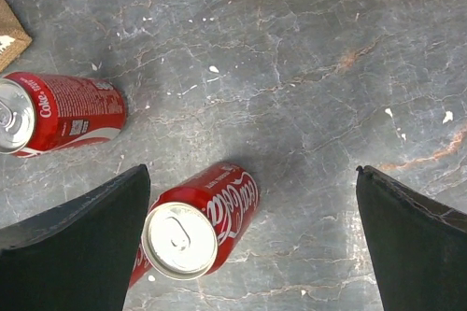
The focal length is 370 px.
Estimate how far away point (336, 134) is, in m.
0.323
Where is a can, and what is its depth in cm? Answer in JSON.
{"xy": [26, 114], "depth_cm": 25.6}
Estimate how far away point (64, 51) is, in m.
0.371
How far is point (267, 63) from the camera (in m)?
0.329
